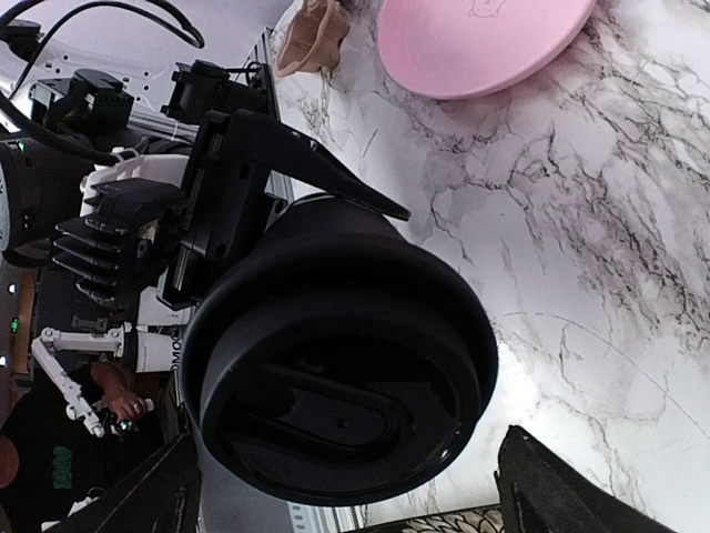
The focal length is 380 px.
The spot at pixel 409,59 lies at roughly 280 mm from the camera.
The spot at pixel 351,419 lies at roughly 87 mm from the camera.
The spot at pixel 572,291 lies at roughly 173 mm from the camera.
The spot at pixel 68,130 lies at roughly 187 mm from the camera.
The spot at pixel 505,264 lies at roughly 209 mm from the camera.
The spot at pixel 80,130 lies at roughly 198 mm from the camera.
